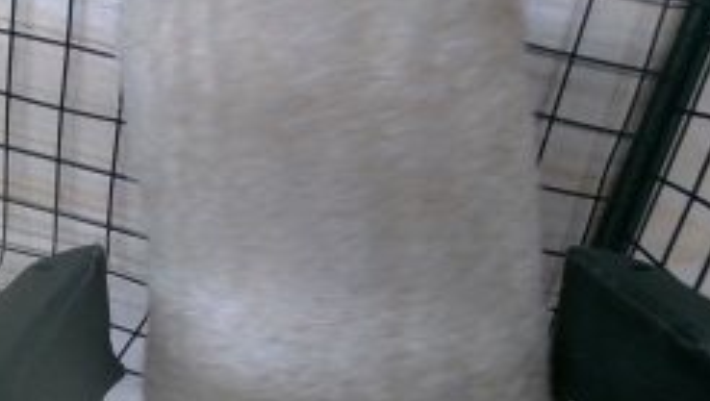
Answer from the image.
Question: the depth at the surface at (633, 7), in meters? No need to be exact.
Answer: About 0.13m.

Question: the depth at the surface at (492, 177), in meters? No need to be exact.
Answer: About 0.08m.

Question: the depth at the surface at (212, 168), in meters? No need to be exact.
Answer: About 0.07m.

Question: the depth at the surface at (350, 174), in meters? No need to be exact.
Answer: About 0.07m.

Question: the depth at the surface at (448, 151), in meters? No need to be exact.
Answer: About 0.08m.

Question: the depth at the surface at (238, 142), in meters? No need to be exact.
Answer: About 0.07m.

